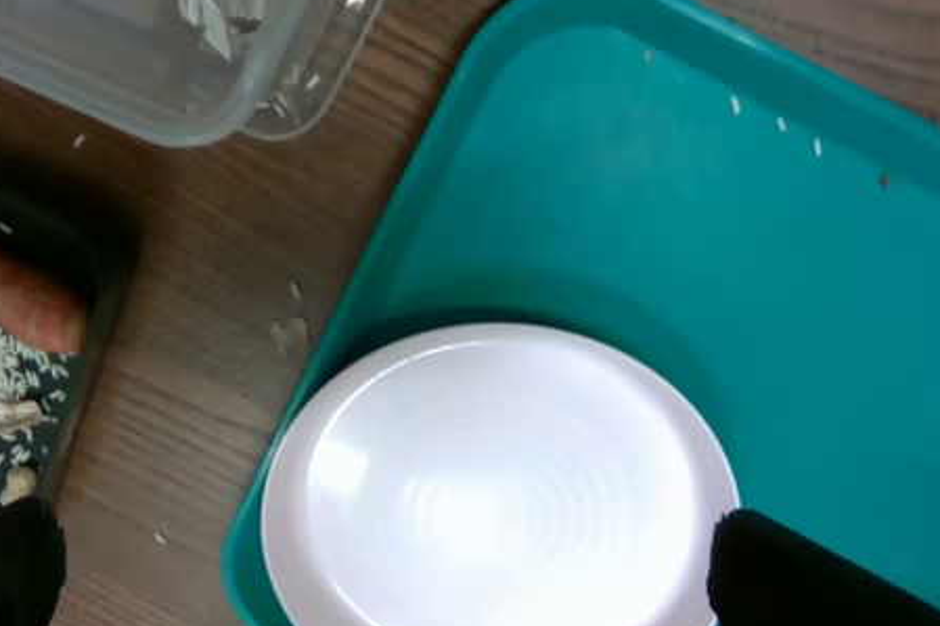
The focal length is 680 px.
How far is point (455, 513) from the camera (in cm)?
29.0
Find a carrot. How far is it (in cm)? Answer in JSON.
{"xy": [13, 294], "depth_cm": 25.0}
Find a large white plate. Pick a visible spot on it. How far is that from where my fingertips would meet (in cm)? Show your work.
Where the fingertips would meet: pixel (384, 536), depth ≈ 9.5 cm
Large white plate: pixel (501, 484), depth ≈ 28.4 cm
Forward = object depth - fingertip depth = 28.4 - 9.5 = 18.9 cm
Right of the fingertips ≈ 4.7 cm
Down from the fingertips ≈ 4.5 cm
Total distance = √(forward² + right² + down²) = √(18.9² + 4.7² + 4.5²) = 20.0 cm
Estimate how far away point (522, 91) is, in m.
0.243
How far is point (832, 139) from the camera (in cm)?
23.6
